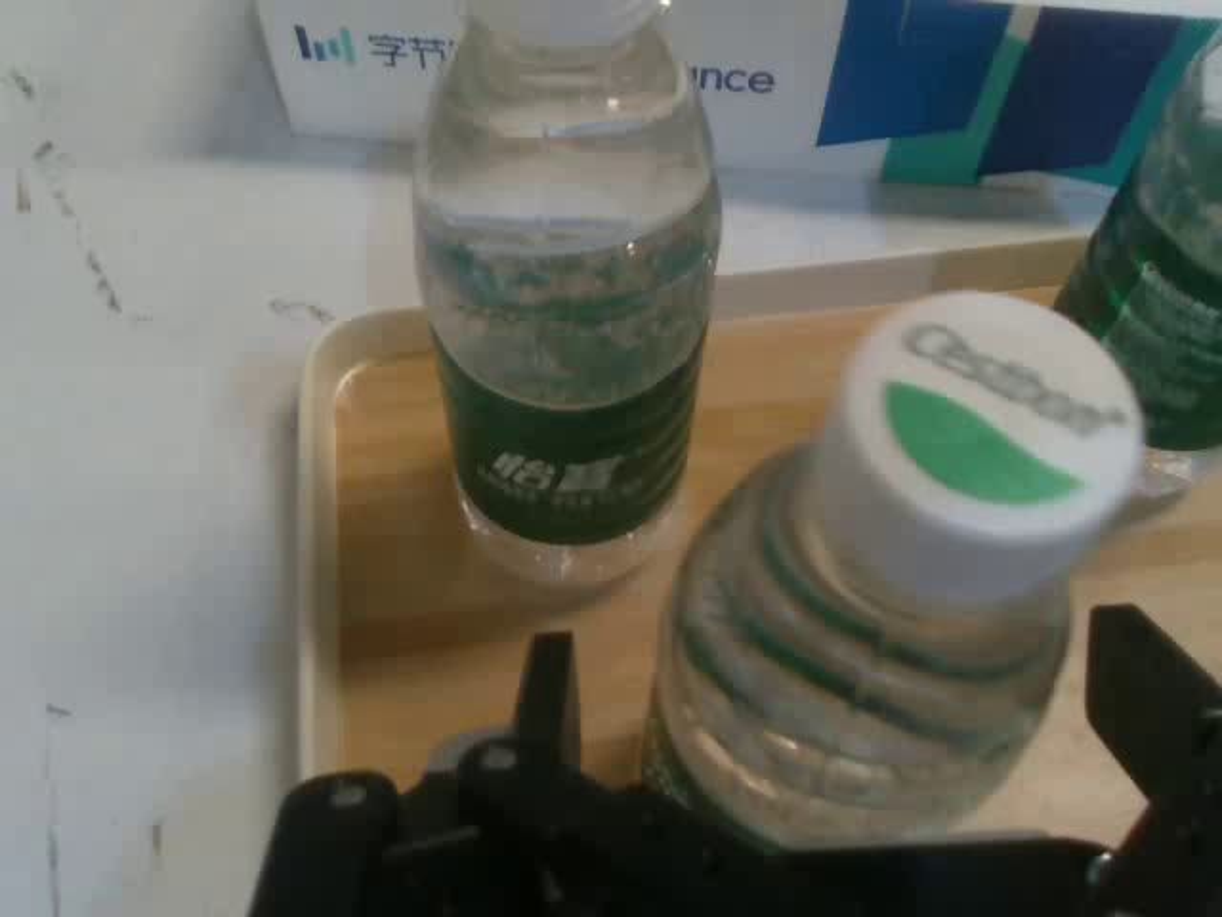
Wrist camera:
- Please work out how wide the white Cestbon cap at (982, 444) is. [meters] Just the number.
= 0.030
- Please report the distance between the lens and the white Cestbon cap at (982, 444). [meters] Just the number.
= 0.120
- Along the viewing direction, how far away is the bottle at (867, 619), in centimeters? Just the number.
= 13.6
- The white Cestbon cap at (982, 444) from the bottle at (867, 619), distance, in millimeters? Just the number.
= 28
